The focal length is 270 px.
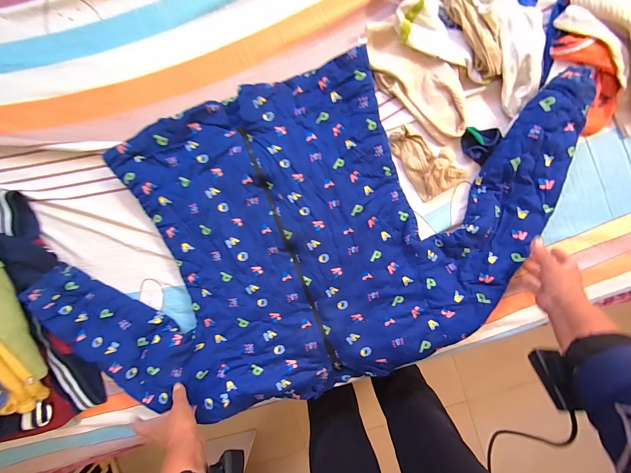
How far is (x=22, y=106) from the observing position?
0.465 metres

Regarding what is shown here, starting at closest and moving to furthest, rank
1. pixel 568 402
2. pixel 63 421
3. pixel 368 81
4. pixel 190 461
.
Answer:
pixel 568 402 < pixel 190 461 < pixel 368 81 < pixel 63 421

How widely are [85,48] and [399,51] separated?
55.2 centimetres

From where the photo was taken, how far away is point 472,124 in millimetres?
462

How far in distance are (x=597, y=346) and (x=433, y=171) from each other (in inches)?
11.58

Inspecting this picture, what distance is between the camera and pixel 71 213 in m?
0.495

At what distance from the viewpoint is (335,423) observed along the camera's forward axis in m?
0.556

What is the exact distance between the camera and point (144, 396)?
0.450m

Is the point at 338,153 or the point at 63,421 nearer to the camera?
the point at 338,153

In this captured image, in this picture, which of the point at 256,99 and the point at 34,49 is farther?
the point at 34,49

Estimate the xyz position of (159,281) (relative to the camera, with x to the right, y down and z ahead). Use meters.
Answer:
(-0.293, 0.085, 0.497)

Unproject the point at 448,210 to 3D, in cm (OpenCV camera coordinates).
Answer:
(23.5, -4.6, 46.9)

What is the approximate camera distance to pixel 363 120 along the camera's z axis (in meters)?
0.422

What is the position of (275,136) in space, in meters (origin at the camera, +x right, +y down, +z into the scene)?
(-0.066, -0.166, 0.440)

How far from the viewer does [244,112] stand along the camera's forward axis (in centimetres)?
43.1

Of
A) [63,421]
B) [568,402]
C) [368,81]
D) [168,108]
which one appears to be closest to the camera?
[568,402]

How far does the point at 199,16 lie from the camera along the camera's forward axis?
17.45 inches

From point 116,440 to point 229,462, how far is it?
40.4cm

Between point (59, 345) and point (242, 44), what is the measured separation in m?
0.618

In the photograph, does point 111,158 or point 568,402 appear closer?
point 568,402

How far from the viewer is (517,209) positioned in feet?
1.413

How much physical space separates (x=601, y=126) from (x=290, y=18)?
53.9 cm

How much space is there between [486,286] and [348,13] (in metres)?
0.499
